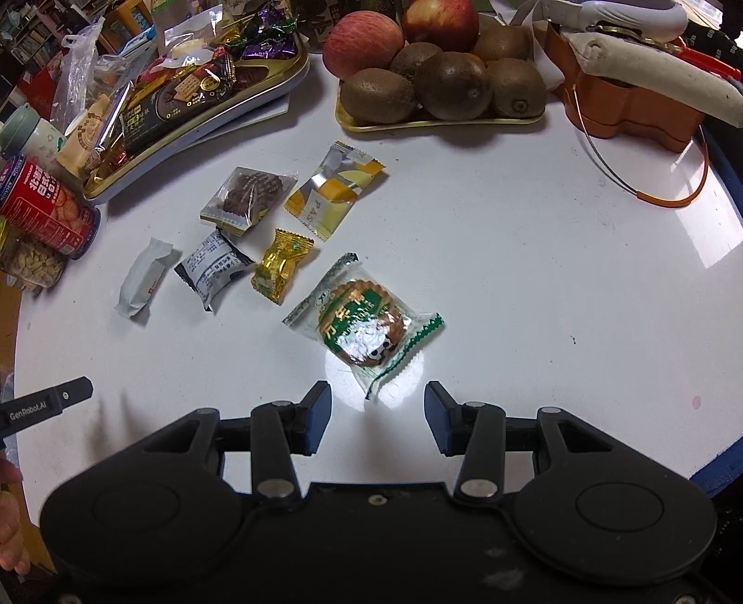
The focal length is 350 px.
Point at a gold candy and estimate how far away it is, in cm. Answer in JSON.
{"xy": [280, 264], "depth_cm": 23.7}
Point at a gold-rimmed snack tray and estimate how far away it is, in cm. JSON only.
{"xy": [260, 88], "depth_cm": 26.0}
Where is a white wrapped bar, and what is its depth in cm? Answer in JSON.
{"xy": [141, 283], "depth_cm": 25.5}
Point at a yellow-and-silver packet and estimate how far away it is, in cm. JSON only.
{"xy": [331, 187], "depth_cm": 25.0}
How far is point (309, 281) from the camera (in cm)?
24.9
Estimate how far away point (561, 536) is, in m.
0.04
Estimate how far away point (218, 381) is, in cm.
23.8
